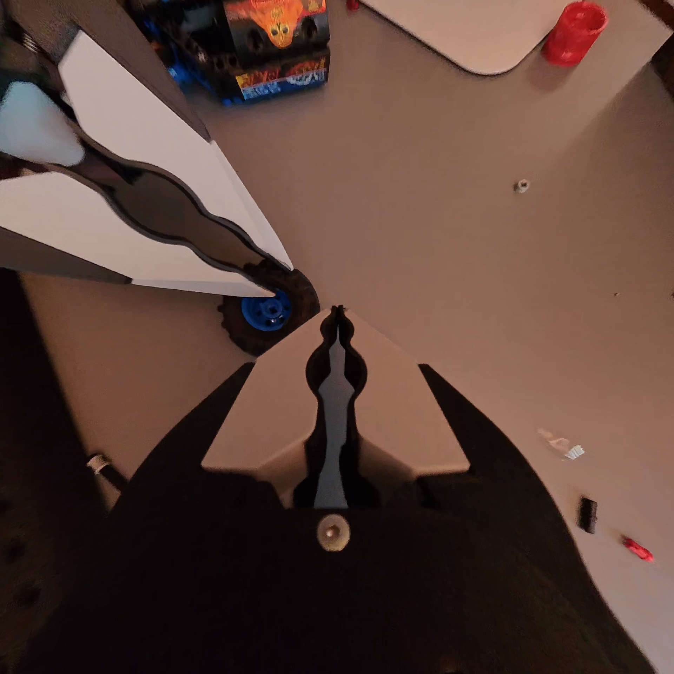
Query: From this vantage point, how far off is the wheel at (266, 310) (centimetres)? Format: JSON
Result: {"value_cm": 15.5}
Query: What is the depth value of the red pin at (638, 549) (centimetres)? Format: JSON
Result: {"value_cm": 14.3}
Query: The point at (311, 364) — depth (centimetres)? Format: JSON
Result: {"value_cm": 9.6}
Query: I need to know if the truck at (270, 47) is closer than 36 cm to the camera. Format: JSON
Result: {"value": true}
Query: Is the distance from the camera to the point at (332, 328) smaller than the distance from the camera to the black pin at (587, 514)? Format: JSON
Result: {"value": true}
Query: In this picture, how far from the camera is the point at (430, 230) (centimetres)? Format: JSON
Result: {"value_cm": 18.8}
